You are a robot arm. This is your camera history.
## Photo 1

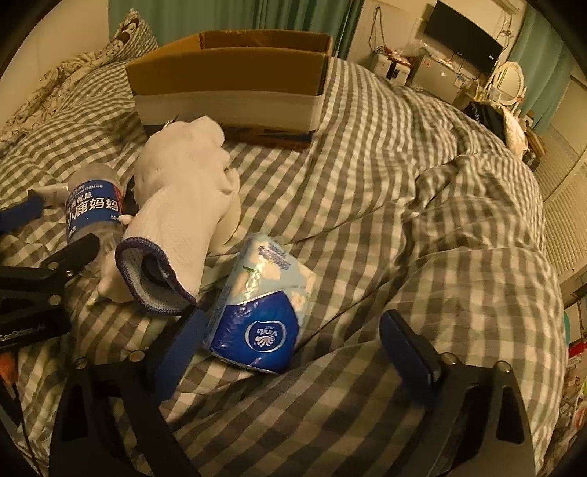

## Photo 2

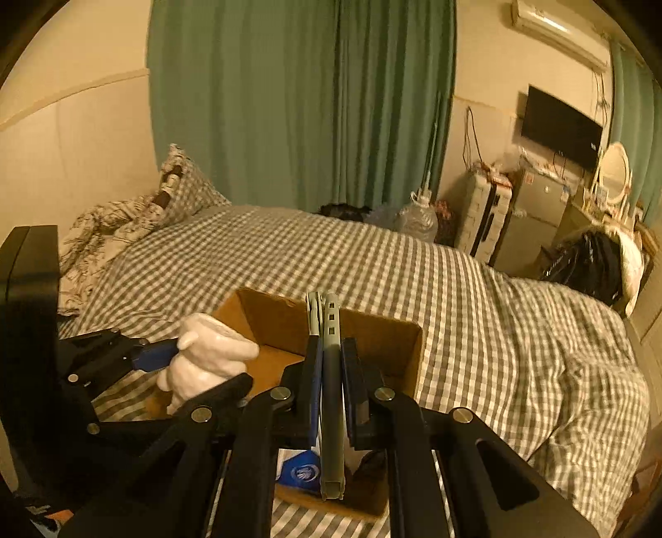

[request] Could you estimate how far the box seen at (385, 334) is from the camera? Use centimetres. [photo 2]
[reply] 25.6
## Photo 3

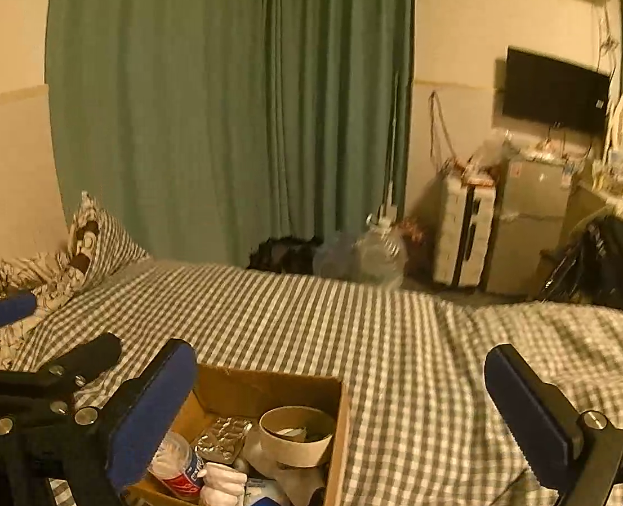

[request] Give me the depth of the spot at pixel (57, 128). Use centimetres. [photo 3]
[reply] 76.2
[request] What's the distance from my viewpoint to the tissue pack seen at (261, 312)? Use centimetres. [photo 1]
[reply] 11.4
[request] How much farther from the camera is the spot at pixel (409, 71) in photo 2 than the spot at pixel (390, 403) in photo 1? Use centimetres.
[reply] 133.7
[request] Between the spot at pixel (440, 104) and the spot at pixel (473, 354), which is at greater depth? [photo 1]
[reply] spot at pixel (440, 104)
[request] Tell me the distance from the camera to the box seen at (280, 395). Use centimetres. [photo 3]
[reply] 40.5
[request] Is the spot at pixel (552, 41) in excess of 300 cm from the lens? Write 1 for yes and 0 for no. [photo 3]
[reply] 0
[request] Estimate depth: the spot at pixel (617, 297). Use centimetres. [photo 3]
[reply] 85.5
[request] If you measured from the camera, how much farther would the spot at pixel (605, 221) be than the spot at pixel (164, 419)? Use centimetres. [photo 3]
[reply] 83.8
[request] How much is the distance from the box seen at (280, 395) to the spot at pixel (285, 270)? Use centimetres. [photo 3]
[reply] 176.8
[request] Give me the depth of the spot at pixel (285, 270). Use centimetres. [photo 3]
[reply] 216.7
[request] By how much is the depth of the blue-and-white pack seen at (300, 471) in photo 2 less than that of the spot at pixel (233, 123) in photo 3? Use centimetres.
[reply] 158.6
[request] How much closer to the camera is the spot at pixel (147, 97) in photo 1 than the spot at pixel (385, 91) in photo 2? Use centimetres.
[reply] 141.3
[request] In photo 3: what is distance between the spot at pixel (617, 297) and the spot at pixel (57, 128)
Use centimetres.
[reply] 188.3
